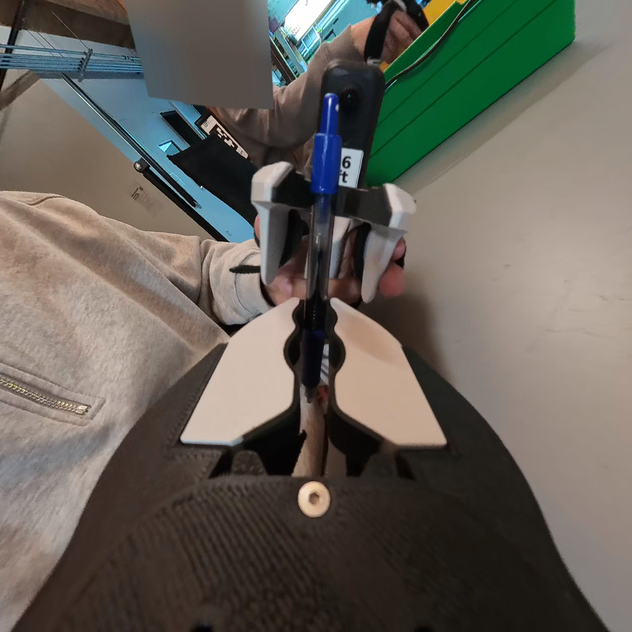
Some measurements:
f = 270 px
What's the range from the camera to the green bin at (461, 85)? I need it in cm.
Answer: 33.0
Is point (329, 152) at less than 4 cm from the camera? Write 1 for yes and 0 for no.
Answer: 0
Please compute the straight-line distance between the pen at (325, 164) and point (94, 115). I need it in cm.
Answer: 484.9
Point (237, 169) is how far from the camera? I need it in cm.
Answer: 117.0
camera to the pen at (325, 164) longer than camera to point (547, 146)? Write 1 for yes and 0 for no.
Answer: 0
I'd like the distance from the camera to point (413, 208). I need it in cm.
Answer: 10.4
